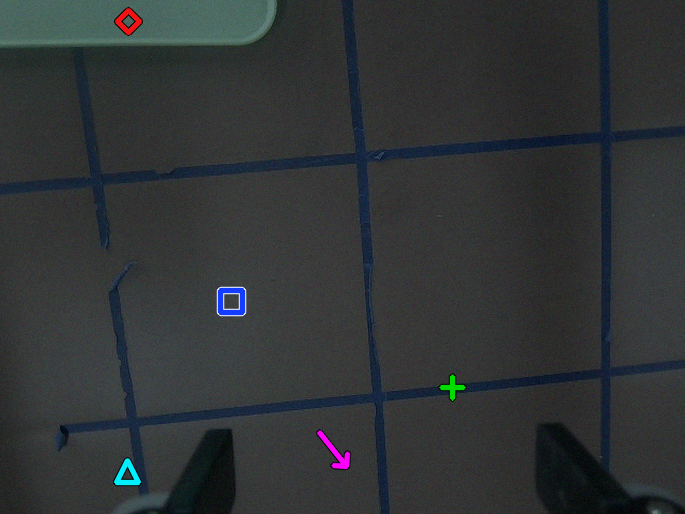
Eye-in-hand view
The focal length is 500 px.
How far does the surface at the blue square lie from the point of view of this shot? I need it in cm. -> 47.9
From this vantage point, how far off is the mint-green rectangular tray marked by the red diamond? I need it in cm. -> 43.1
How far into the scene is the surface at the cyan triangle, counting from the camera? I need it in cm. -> 49.8
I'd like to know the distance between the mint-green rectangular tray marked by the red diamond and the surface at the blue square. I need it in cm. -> 26.4
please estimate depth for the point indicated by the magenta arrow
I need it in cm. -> 51.4
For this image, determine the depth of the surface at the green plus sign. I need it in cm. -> 50.8
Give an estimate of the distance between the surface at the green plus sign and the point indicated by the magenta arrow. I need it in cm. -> 13.7
